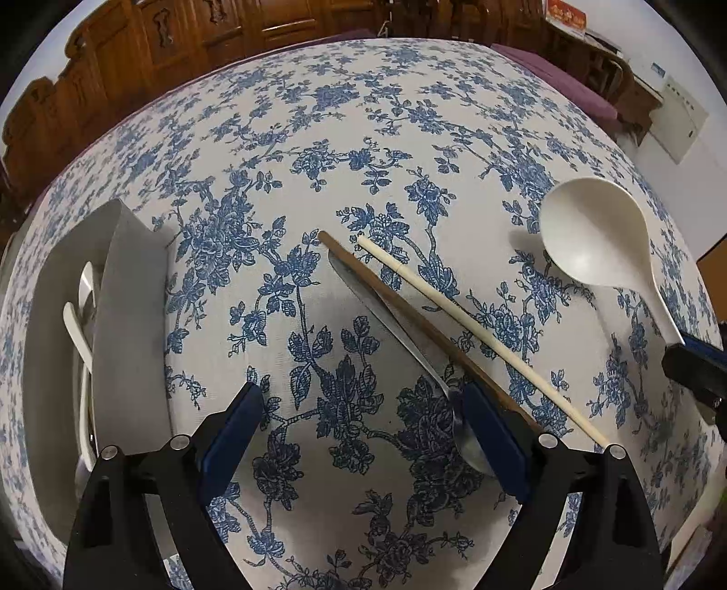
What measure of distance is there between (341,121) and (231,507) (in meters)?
0.28

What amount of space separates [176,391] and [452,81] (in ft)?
1.30

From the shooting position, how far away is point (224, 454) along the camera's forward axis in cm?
7.4

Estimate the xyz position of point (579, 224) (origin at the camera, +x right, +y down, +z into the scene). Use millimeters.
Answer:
(102, -40, 99)

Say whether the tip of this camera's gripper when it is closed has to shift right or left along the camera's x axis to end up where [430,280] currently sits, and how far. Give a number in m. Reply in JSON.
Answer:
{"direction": "right", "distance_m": 0.035}

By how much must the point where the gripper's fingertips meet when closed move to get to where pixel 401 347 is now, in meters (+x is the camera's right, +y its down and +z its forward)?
(0.018, -0.017, -0.003)

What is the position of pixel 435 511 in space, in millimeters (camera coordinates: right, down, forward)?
(32, 90, 98)

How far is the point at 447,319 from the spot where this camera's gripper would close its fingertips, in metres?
0.05

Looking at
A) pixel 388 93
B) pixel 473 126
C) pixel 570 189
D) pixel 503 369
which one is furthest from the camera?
pixel 388 93

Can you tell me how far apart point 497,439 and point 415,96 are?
0.956 feet

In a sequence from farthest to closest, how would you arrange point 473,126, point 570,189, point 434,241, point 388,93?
point 388,93 → point 473,126 → point 434,241 → point 570,189

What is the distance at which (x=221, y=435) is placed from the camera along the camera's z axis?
3.00 inches

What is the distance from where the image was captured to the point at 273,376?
125mm

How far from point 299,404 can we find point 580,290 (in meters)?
0.17

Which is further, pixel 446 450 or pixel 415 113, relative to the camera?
pixel 415 113

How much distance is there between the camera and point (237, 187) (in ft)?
0.57

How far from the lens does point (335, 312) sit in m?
0.14

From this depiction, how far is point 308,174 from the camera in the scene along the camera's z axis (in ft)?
0.57

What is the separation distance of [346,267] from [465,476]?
0.389 feet

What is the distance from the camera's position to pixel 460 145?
183mm

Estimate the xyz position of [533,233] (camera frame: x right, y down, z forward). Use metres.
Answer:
(0.108, -0.048, 0.149)

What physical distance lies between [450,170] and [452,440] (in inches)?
6.61

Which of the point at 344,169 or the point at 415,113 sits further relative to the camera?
the point at 415,113

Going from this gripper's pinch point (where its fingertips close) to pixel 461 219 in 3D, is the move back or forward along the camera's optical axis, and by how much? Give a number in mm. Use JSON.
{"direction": "forward", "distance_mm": 23}

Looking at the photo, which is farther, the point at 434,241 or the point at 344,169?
the point at 344,169

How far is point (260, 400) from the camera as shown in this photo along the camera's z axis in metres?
0.11

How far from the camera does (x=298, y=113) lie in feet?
0.69
